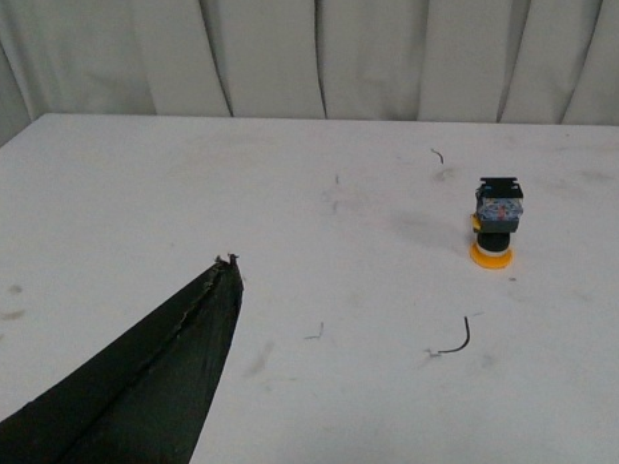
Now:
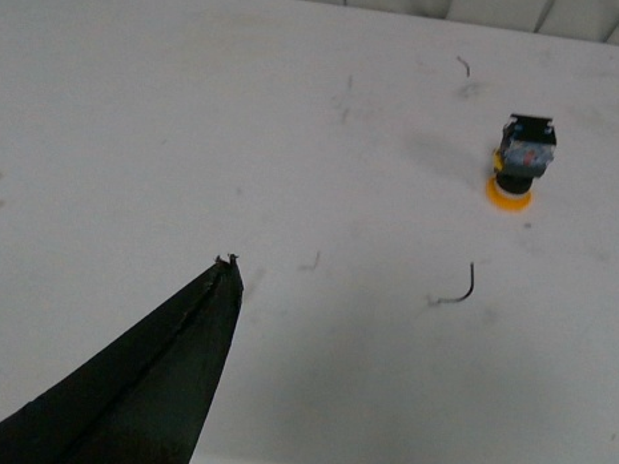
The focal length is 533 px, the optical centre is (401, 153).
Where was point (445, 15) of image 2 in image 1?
[415, 116]
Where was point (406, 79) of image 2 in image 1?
[387, 171]
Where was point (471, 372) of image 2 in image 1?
[478, 412]
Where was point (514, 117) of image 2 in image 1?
[483, 180]
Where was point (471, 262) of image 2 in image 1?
[465, 316]
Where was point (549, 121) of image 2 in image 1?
[514, 180]
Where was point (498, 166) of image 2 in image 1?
[477, 226]
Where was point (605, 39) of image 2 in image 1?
[559, 121]
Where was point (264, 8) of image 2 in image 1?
[254, 128]
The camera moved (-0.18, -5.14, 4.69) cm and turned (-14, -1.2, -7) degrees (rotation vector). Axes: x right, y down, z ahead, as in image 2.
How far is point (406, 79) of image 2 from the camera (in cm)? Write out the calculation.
In image 1: (387, 171)
Lens distortion: small
Without the rotation = (387, 171) rotated by (14, 1.2, 7) degrees = (404, 38)
Parallax in y = 38 - 79 = -41 px
Pixels from centre = 38 - 153 = -115 px
Depth = (focal length × move down - pixels from centre × move ahead) / parallax = (533 × (-5.14) - (-115) × 4.69) / (-41) = (-2739.62 - (-539.35)) / (-41) = -2200.27 / (-41) = 53.7 cm
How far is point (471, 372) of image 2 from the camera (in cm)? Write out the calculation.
In image 1: (478, 412)
Lens distortion: small
Without the rotation = (478, 412) rotated by (14, 1.2, 7) degrees = (461, 273)
Parallax in y = 273 - 372 = -99 px
Pixels from centre = 273 - 153 = 120 px
Depth = (focal length × move down - pixels from centre × move ahead) / parallax = (533 × (-5.14) - 120 × 4.69) / (-99) = (-2739.62 - 562.8) / (-99) = -3302.42 / (-99) = 33.4 cm
